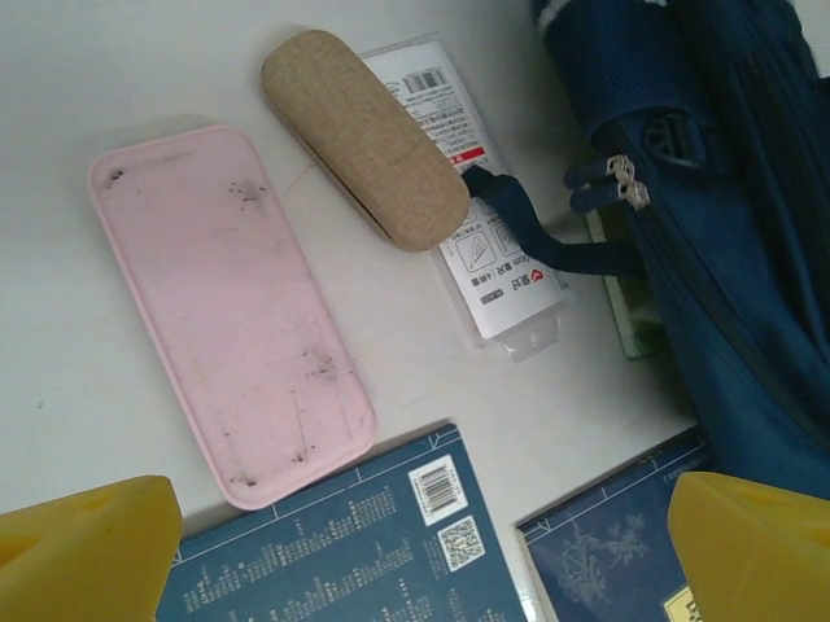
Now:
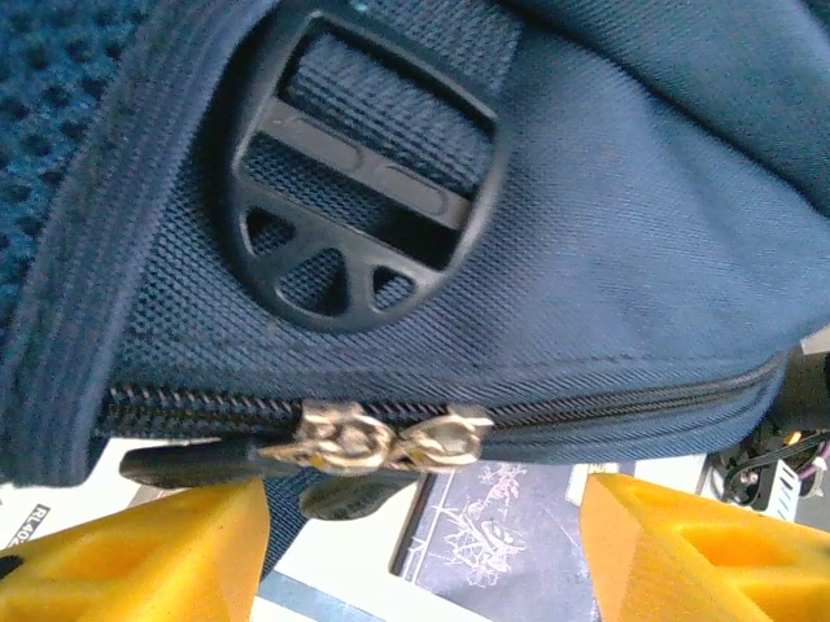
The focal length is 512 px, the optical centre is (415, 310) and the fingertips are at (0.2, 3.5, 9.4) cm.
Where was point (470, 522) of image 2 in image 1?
[584, 547]
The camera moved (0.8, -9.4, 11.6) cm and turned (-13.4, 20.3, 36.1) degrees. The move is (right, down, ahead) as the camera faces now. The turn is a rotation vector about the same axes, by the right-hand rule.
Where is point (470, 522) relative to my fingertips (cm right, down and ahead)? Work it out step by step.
Same point in image 1: (584, 547)
Lens distortion: small
With the camera's turn undone = (584, 547) rotated by (13.4, -20.3, -36.1) degrees = (461, 335)
Parallax in y = 335 - 522 = -187 px
Pixels from centre = 335 - 310 = 25 px
Depth = (focal length · move down - pixels from centre · move ahead) / parallax = (512 · (-9.4) - 25 · 11.6) / (-187) = (-4812.8 - 290) / (-187) = -5102.8 / (-187) = 27.3 cm
Right of the camera = (x - centre x) · depth / focal length = (470 - 415) · 27.3 / 512 = 2.9 cm
Down from the camera = (y - centre y) · depth / focal length = (522 - 310) · 27.3 / 512 = 11.3 cm
Offset = (right, down, depth) - fingertips = (2.9, 11.3, 27.3) - (0.2, 3.5, 9.4) = (2.7, 7.8, 17.9) cm
Would closing now pinch that exact spot? no
